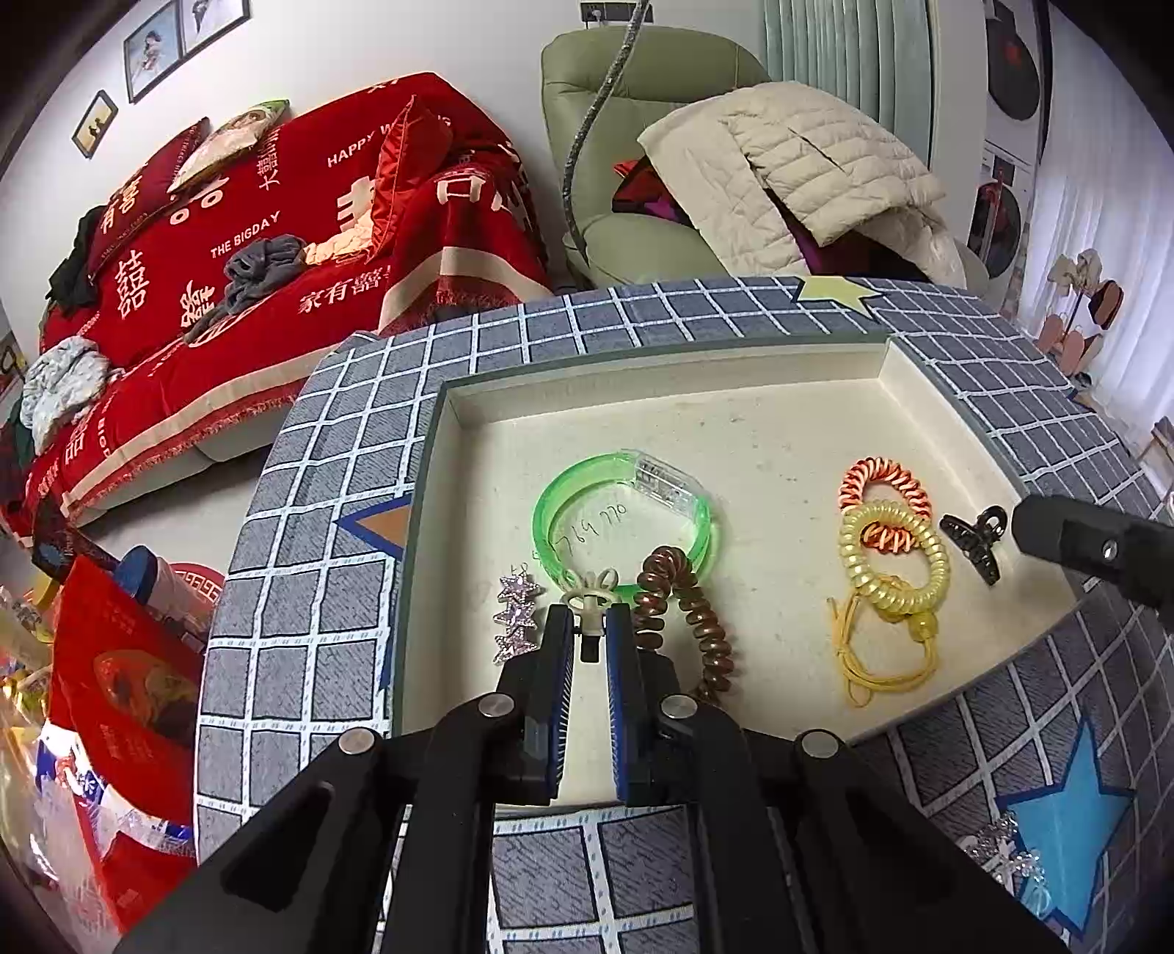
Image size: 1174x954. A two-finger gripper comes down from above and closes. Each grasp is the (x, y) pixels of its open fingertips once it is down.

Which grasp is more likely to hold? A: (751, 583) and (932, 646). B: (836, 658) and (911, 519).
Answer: B

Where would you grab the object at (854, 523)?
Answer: [[812, 593], [958, 603]]

